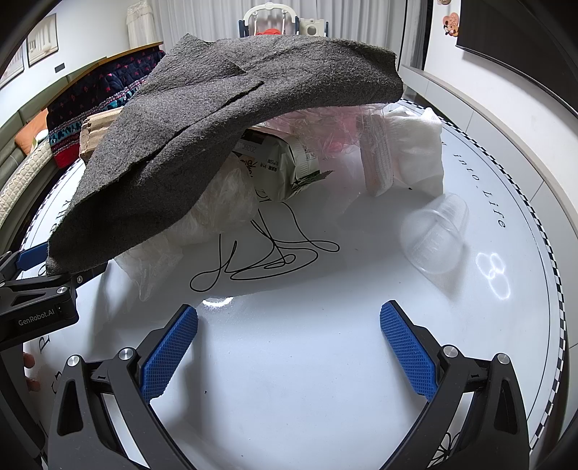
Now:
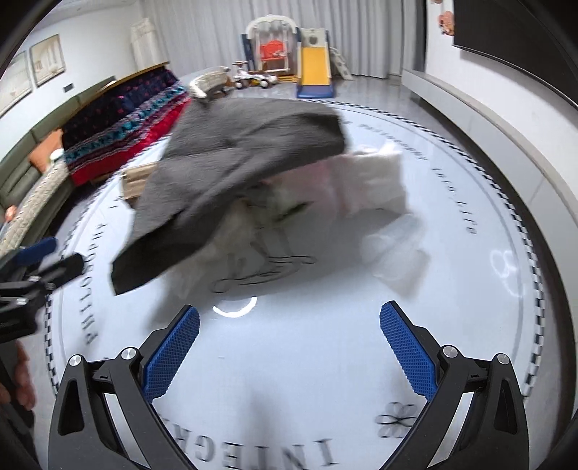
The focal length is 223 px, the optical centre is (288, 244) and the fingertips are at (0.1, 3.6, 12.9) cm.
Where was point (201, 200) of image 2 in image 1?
[181, 138]
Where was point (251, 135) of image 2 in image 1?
[265, 62]
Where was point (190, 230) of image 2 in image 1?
[163, 188]
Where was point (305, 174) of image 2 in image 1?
[330, 131]
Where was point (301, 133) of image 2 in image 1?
[339, 61]
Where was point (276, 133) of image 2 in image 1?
[303, 59]
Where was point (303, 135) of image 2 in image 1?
[343, 63]
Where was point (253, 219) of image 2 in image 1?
[255, 188]
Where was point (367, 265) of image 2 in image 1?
[406, 255]
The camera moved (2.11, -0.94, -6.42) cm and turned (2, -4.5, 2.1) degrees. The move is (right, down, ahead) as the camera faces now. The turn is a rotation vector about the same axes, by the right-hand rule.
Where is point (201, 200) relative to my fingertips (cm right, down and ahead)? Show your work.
In image 1: (181, 138)
Lens distortion: too large to triangulate
Depth by eye: about 15.2 cm
Right of the camera: about -6.4 cm
Down from the camera: about -3.2 cm
Offset = (right, down, depth) - fingertips = (-6.4, -3.2, 15.2) - (0.1, 3.6, 12.9) = (-6.5, -6.8, 2.3) cm
Between the fingers? no
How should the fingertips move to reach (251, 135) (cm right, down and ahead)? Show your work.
In image 1: (265, 62)
Lens distortion: too large to triangulate
Depth by eye: about 15.4 cm
Right of the camera: about -2.9 cm
Down from the camera: about -8.3 cm
Offset = (right, down, depth) - fingertips = (-2.9, -8.3, 15.4) - (0.1, 3.6, 12.9) = (-3.0, -11.9, 2.5) cm
Between the fingers? no
